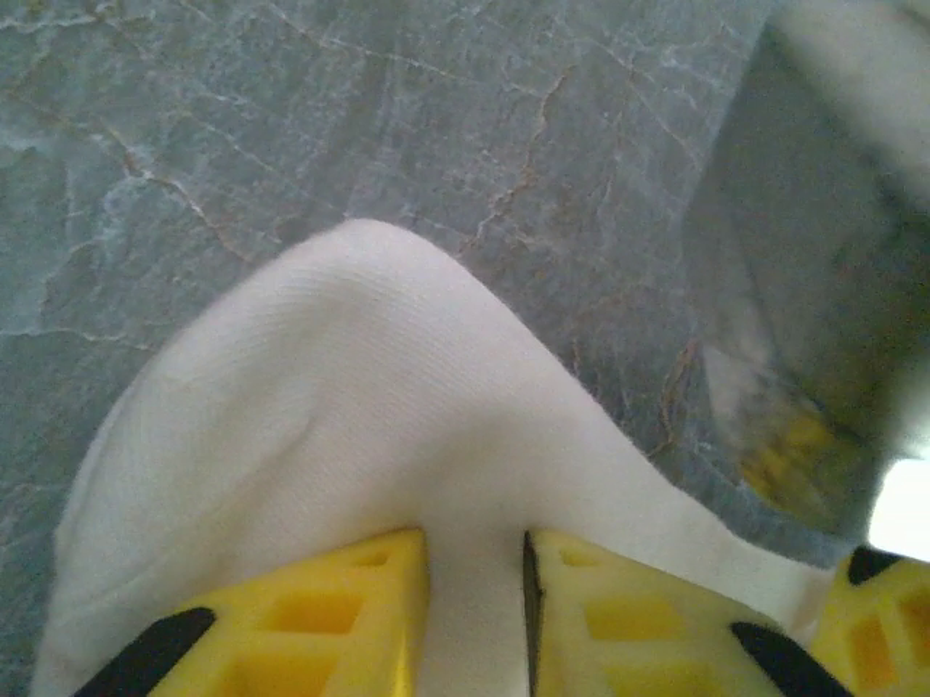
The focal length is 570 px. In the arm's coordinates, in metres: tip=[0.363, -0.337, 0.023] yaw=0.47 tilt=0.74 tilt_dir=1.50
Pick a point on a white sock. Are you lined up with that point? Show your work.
White sock: pixel (364, 421)
Spot straight below the gripper: (455, 556)
Error right in the image ≈ -0.017 m
Error up in the image ≈ 0.023 m
Image right, in the arm's axes = (cos(yaw), sin(yaw)) = (cos(0.47), sin(0.47)) = (0.892, 0.453)
Image up, in the arm's axes = (-sin(yaw), cos(yaw)) = (-0.453, 0.892)
Move = error right × image right + error up × image up = -0.017 × (0.892, 0.453) + 0.023 × (-0.453, 0.892) = (-0.026, 0.013) m
Goal = tip + move = (0.363, -0.337) + (-0.026, 0.013) = (0.337, -0.324) m
Distance to move = √((-0.026)² + 0.013²) = 0.029 m
Lined up (within 0.02 m)? 0.029 ≥ 0.02, so no
